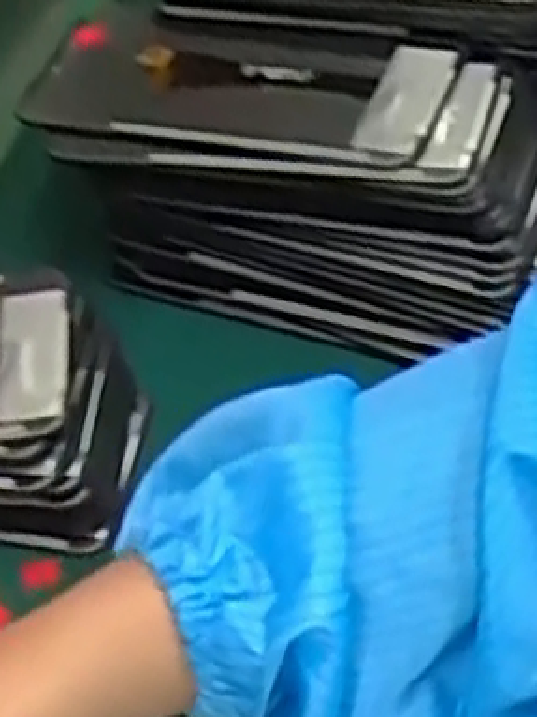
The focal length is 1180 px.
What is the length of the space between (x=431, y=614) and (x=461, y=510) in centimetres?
3.1

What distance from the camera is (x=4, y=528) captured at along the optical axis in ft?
1.34

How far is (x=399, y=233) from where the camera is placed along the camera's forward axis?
1.395ft

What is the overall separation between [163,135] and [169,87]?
0.03 metres

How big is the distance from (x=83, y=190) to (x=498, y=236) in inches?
6.31

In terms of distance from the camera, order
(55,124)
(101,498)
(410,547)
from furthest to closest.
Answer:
(55,124), (101,498), (410,547)

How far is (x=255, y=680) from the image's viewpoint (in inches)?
12.00

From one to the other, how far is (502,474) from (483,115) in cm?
14.4

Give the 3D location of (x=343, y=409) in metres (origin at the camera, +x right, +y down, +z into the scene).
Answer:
(0.022, 0.015, 0.352)

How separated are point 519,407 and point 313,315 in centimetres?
14.3

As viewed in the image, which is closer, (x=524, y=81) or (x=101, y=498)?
(x=101, y=498)

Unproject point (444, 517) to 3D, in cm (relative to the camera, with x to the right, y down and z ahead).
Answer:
(4.9, 4.5, 33.0)

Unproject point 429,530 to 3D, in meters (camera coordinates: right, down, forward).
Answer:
(0.045, 0.048, 0.328)

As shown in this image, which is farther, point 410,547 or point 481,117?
point 481,117

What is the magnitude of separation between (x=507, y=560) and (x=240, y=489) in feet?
0.25

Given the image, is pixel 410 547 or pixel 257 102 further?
pixel 257 102

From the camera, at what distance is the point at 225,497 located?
0.32 meters

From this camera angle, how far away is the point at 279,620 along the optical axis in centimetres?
30.0

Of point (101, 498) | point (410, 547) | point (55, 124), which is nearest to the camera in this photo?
point (410, 547)

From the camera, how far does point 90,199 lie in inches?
18.56

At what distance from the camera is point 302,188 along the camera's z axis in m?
0.43

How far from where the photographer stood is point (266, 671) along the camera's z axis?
0.30 m

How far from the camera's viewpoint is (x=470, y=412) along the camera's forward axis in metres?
0.34
